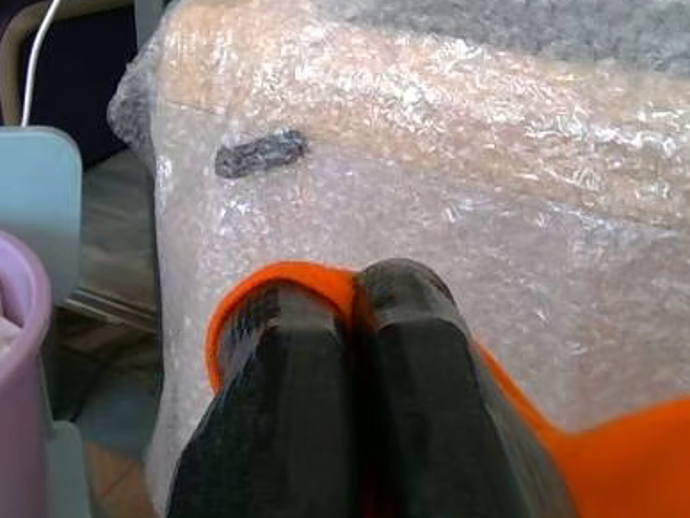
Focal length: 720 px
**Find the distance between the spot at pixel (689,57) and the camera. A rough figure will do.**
256 millimeters from the camera.

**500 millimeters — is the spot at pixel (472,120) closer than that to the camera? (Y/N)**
Y

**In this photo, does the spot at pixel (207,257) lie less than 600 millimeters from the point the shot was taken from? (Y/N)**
Y

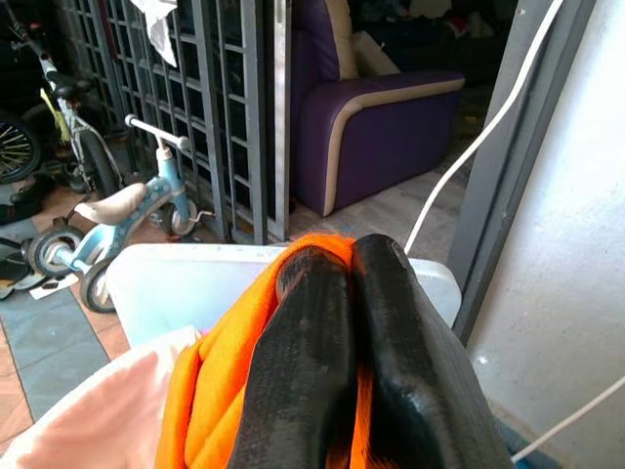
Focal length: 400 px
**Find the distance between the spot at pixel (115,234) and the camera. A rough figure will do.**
1199 millimeters from the camera.

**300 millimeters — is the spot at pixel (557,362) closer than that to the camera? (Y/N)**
N

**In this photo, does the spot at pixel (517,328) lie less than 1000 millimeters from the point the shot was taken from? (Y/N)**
Y

